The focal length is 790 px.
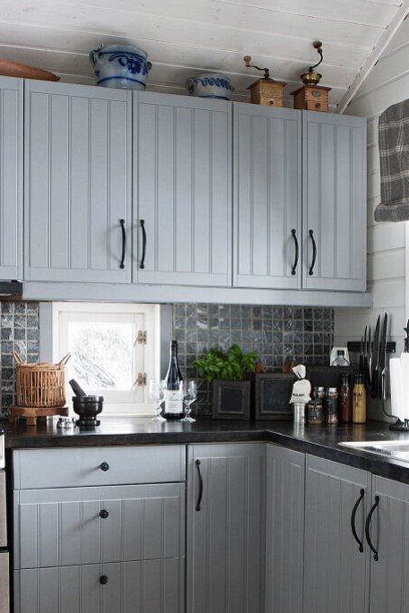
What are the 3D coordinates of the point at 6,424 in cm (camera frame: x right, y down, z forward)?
(-80, 48, 317)

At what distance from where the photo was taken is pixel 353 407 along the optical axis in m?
3.46

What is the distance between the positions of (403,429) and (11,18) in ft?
7.46

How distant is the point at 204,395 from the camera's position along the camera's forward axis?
367 centimetres

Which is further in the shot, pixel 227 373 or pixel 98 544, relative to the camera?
pixel 227 373

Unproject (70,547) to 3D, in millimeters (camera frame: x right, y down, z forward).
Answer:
(-498, 893, 2909)

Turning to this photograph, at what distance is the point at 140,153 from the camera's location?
3.26m

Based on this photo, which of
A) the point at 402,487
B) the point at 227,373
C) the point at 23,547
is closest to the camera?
the point at 402,487

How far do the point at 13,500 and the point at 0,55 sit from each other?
1.83 meters

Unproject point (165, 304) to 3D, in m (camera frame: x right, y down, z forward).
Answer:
(-0.18, -0.01, 3.62)

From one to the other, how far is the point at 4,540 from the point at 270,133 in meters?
1.99

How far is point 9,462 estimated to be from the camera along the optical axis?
2.89 meters

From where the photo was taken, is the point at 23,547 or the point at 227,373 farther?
the point at 227,373

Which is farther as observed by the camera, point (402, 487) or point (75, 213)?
point (75, 213)

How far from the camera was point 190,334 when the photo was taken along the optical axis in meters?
3.68

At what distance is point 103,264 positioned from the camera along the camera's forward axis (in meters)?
3.20

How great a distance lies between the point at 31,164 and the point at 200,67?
93cm

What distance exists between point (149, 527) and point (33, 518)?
1.45 ft

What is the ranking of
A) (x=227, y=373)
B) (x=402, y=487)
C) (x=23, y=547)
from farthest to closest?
1. (x=227, y=373)
2. (x=23, y=547)
3. (x=402, y=487)

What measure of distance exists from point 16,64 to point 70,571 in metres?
1.97

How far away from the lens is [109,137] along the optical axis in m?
3.21

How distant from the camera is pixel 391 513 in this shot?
7.59ft

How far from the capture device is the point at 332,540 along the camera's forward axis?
2.63m
